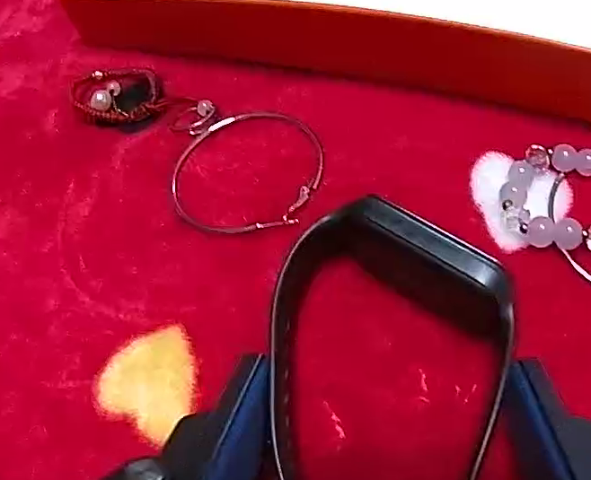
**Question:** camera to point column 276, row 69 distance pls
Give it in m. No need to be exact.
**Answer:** I'd say 0.20 m.

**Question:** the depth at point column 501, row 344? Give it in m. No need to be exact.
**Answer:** Depth: 0.11 m.

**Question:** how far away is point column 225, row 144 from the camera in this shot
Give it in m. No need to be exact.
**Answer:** Looks like 0.18 m.

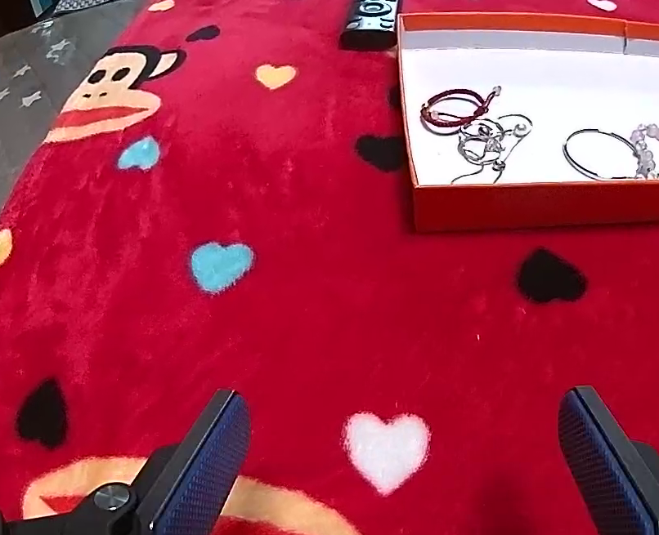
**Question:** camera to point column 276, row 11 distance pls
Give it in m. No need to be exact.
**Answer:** I'd say 0.42 m.

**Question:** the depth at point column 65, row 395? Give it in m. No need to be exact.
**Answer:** Depth: 0.20 m.

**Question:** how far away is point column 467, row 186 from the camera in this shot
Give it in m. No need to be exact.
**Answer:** Looks like 0.21 m.

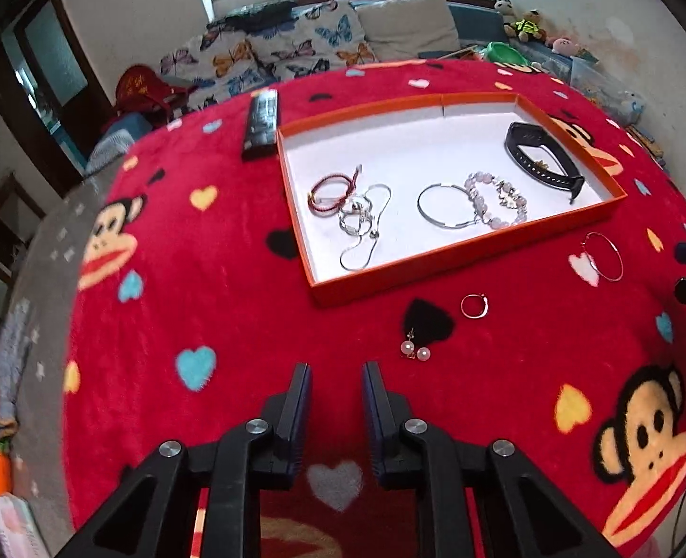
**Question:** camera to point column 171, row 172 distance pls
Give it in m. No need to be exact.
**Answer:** I'd say 0.30 m.

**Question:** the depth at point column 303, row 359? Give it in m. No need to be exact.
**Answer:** Depth: 0.17 m.

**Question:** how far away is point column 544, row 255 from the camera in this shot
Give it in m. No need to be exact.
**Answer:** Looks like 0.18 m.

